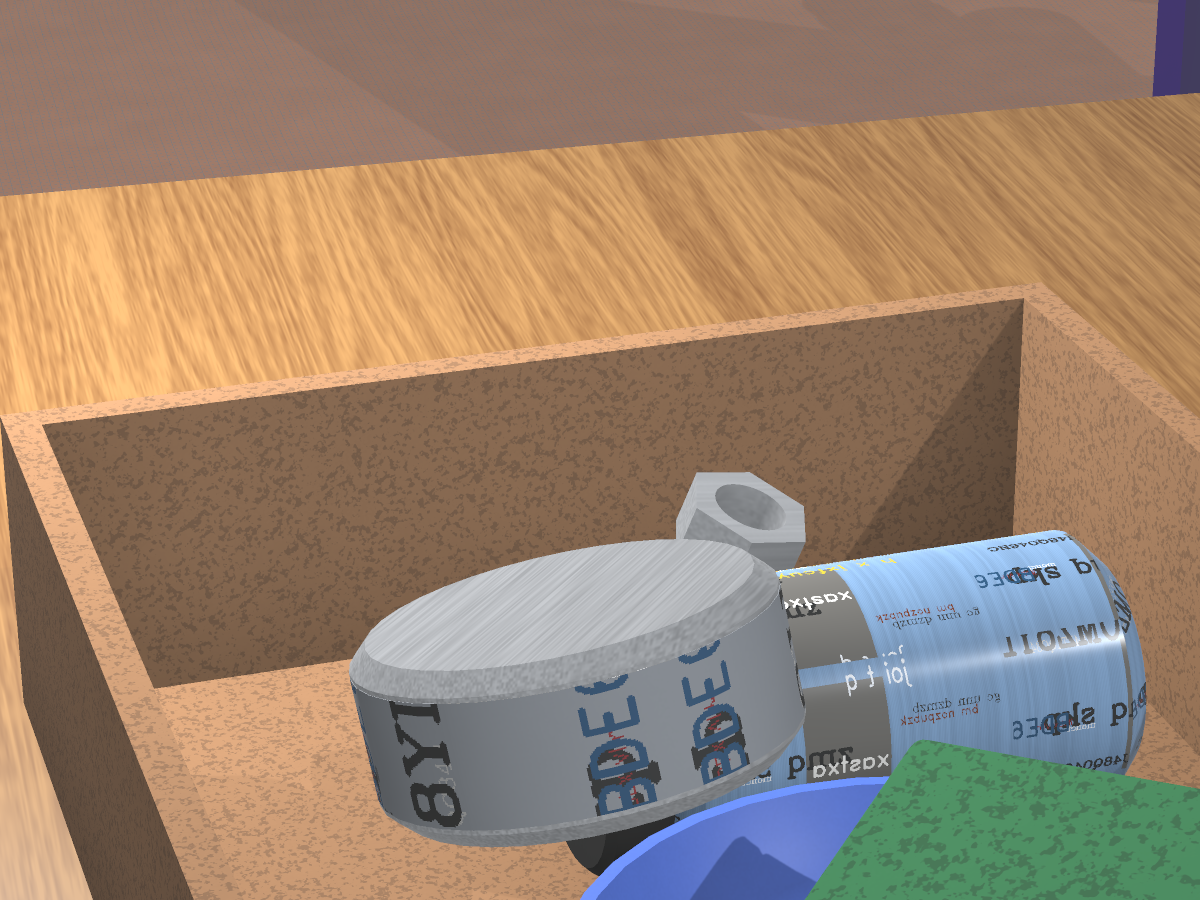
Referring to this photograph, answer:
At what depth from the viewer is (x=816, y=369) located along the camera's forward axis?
0.864 metres

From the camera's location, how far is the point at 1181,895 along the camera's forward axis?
0.639 metres

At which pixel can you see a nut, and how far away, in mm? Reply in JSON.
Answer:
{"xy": [744, 517], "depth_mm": 797}

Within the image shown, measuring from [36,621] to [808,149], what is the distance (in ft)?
1.549

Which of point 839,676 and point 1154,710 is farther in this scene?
point 1154,710

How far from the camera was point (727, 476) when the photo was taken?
794 millimetres

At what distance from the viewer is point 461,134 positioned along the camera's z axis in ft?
10.466

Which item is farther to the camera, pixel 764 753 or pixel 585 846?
pixel 585 846

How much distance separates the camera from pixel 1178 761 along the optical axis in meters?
0.809

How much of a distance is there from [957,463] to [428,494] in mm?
137

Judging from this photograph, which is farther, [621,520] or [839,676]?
[621,520]

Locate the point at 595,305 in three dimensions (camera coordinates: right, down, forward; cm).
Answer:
(-0.1, -4.4, 107.5)

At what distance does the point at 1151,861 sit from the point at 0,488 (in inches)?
16.21

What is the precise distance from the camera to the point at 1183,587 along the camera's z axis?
31.78 inches

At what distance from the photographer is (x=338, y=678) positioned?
0.847 m

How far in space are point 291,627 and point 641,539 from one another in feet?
0.291

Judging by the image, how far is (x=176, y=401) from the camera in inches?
32.24

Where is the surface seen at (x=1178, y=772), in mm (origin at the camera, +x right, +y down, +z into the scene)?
(131, 73, 804)
